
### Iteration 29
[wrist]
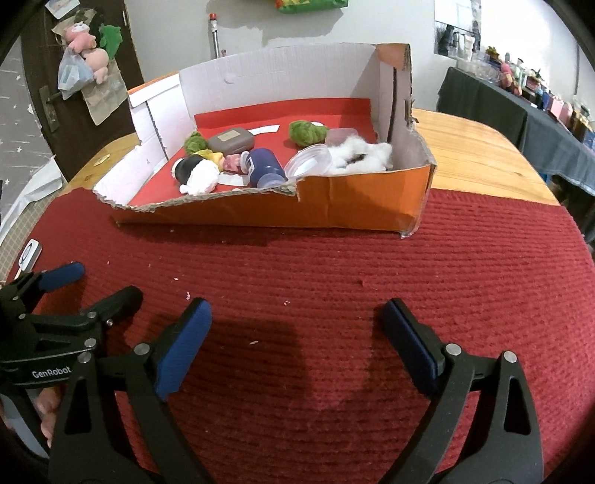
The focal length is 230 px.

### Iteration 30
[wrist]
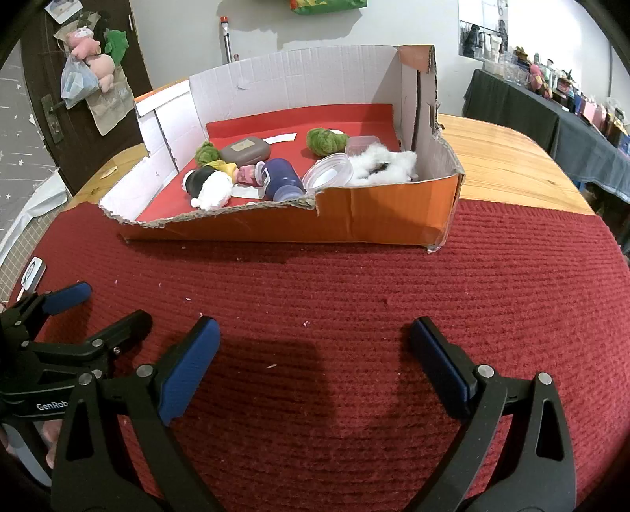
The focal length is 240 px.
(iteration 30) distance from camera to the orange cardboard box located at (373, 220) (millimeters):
120
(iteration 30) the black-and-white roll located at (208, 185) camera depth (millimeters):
169
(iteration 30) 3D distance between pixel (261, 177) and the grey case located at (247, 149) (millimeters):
66
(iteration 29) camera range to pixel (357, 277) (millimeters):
127
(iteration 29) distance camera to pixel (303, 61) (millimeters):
223
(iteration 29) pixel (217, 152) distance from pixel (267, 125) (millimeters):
95
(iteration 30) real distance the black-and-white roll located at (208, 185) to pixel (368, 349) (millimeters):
157
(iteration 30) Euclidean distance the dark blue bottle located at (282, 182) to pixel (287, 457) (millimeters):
157
